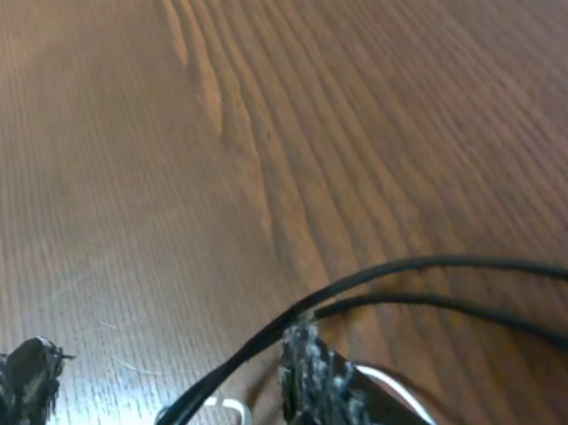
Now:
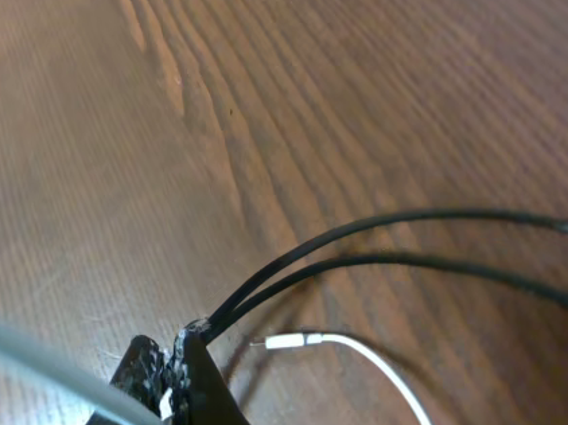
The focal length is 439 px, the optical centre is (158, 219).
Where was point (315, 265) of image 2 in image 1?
[346, 301]
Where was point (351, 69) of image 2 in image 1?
[395, 107]
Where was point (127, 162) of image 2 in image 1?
[159, 173]
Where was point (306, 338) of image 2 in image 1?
hidden
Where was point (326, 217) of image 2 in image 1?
[358, 253]
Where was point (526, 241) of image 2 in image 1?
[562, 299]
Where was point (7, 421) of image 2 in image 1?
hidden
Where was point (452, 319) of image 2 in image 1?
[479, 369]
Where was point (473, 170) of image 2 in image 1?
[511, 221]
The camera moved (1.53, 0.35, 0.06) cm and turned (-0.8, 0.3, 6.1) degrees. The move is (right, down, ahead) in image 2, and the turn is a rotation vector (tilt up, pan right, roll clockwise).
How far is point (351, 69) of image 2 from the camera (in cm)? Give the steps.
In image 1: (395, 107)
Lens distortion: small
Corrected for the turn = (395, 107) rotated by (0.8, -0.3, -6.1) degrees = (379, 76)
Shift in x = 379 - 351 = 28 px
Pixels from centre = 379 - 158 = 221 px
Depth = (focal length · move right - pixels from centre · move ahead) / shift = (439 · 1.53 - 221 · 0.06) / 28 = (671.67 - 13.26) / 28 = 658.41 / 28 = 23.5 cm
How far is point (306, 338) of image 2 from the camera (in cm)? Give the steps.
In image 1: hidden, so can't triangulate
Depth ≈ 20.1 cm
